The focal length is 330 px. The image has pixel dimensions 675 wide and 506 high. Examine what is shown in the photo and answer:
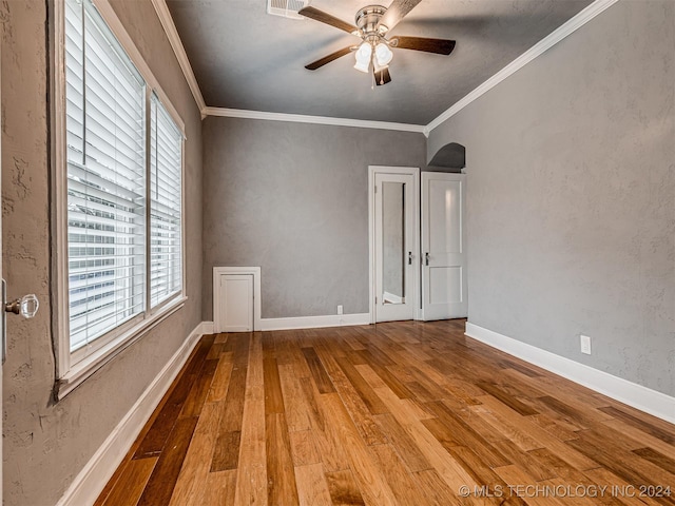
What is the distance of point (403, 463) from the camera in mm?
1657

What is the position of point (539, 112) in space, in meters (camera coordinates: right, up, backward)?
(1.81, 1.26, -2.94)

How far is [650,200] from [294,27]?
2.82 m

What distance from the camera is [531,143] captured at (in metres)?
3.03

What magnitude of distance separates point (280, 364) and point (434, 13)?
3167 mm

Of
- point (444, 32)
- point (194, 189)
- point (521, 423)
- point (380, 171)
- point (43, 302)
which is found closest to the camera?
point (43, 302)

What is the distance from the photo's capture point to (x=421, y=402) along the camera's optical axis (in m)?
2.30

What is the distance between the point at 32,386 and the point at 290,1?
2602 millimetres

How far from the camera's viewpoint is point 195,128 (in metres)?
3.74

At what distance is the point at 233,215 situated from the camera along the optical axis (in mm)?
4234

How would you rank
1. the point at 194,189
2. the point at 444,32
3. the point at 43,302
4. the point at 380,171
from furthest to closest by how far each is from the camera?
the point at 380,171 > the point at 194,189 > the point at 444,32 > the point at 43,302

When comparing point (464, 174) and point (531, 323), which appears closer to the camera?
point (531, 323)

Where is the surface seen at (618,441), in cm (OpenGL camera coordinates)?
(158, -106, -184)

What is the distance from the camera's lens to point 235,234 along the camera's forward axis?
4.24 m

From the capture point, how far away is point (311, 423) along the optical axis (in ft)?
6.70

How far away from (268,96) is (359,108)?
1.12 metres

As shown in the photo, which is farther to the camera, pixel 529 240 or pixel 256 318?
pixel 256 318

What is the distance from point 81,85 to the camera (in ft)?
4.43

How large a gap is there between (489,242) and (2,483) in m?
3.85

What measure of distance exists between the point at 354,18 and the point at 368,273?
301 centimetres

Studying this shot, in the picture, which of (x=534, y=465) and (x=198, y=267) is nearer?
(x=534, y=465)

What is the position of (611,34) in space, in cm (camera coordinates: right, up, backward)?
(195, 156, -234)

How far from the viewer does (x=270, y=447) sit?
5.89 feet
